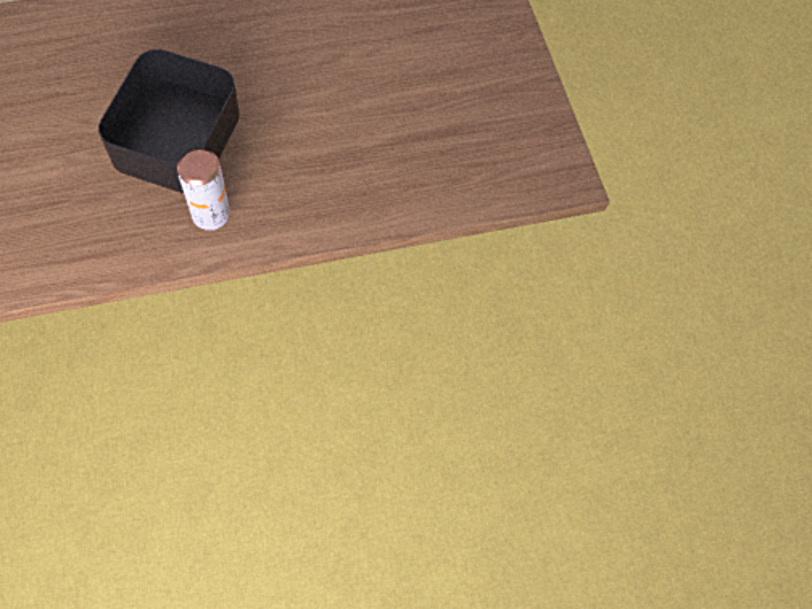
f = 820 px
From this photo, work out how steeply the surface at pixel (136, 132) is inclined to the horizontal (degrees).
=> 1
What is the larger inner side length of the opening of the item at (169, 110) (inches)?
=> 6.6
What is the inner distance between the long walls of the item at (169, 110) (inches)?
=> 5.8
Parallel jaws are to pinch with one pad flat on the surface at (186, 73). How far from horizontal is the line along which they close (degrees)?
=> 0
